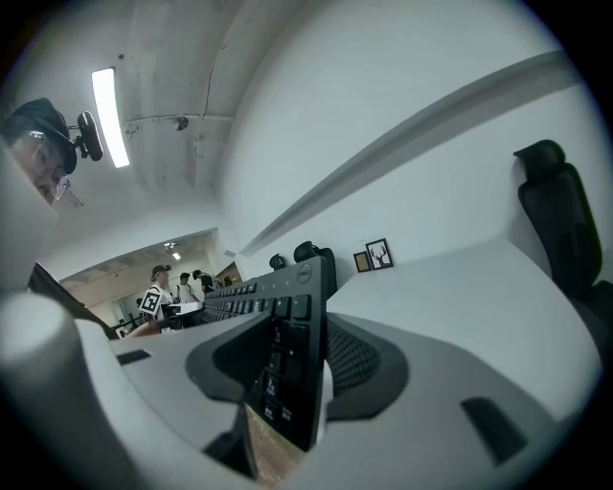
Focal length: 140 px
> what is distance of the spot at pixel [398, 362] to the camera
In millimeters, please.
Approx. 47 mm
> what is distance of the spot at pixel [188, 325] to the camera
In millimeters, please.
Approx. 316 mm
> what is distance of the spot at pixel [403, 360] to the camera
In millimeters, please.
Approx. 47 mm
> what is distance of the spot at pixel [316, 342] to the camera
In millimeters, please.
Approx. 90 mm
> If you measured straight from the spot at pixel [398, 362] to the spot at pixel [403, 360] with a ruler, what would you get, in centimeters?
Approx. 0.3 cm
